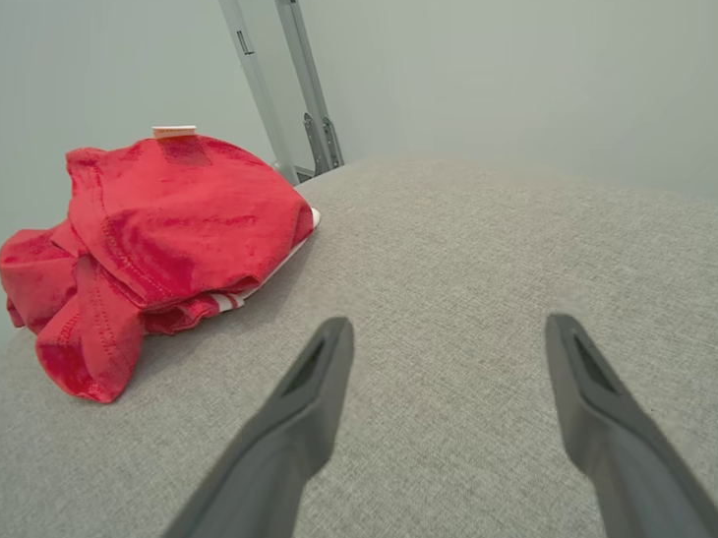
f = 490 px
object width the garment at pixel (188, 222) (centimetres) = 19
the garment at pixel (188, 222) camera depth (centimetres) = 27
